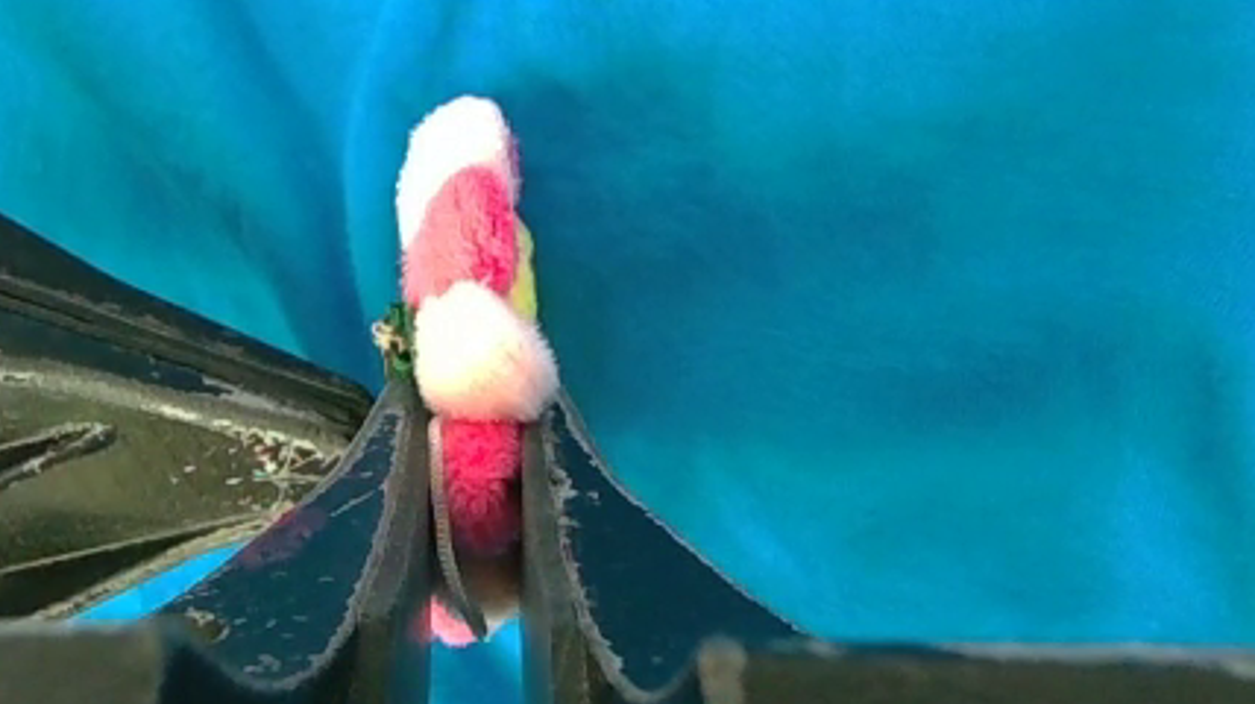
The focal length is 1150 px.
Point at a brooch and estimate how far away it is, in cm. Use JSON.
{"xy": [461, 303], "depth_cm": 12.1}
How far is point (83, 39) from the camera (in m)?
0.220
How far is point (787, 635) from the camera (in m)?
0.078
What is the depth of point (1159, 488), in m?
0.128
